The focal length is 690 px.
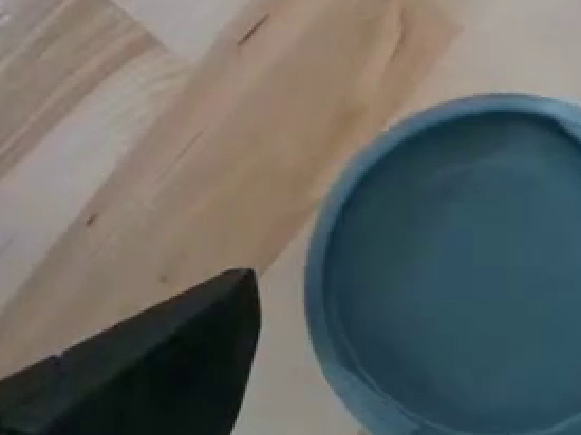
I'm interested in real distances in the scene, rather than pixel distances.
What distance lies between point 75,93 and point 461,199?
10.3 cm

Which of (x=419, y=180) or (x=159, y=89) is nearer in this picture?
(x=419, y=180)

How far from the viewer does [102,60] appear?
0.567 feet

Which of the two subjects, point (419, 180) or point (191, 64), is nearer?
point (419, 180)

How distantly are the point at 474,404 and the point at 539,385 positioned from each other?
1.2 centimetres

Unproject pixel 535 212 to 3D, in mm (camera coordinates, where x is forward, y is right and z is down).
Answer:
(111, 41, -1)

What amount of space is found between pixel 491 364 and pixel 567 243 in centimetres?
2.4

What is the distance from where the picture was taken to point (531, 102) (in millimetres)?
105

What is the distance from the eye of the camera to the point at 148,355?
80 mm

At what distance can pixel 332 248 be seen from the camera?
0.11m

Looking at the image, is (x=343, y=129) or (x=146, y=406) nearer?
(x=146, y=406)

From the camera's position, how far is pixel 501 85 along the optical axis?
0.516ft

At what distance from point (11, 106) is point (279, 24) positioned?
6.6 cm

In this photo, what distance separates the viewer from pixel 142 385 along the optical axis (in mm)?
79

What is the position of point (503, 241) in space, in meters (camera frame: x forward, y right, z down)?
(0.113, 0.036, 0.004)

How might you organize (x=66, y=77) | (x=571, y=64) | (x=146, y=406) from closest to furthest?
1. (x=146, y=406)
2. (x=571, y=64)
3. (x=66, y=77)

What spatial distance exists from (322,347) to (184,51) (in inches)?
3.37

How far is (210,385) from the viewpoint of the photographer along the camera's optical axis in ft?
0.31

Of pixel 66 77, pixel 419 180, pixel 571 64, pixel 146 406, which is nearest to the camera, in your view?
pixel 146 406

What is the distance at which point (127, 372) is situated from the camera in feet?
0.25

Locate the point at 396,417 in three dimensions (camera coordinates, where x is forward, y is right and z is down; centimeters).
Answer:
(11.7, 1.8, 3.4)

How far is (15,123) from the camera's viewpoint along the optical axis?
17.9 centimetres
